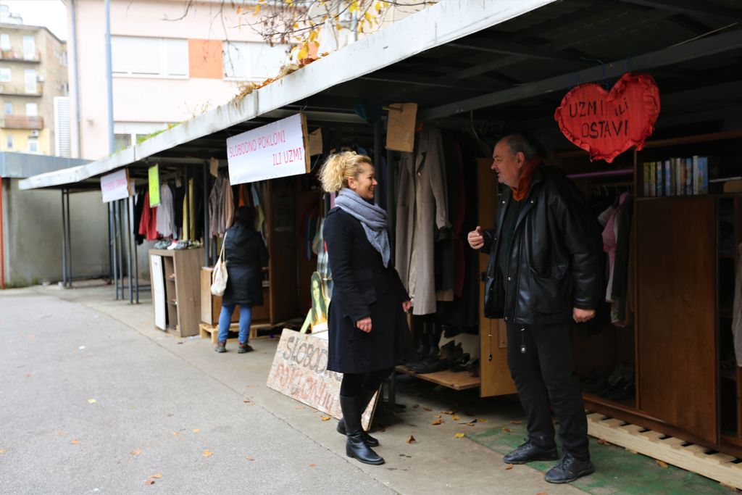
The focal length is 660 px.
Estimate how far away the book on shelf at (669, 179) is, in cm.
444.1
